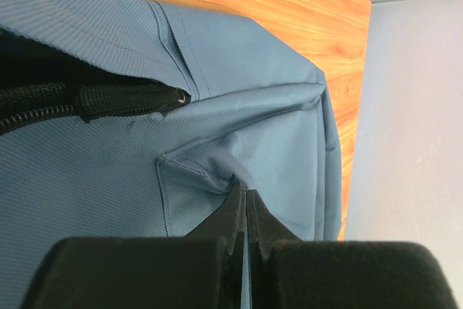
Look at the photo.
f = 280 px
How far is the black strap at x=68, y=103 displaced sideways from the gripper fingers?

Left 7.5 cm

Checking: how far is the black strap at x=68, y=103 from my camera right now?

Approx. 11.4 cm

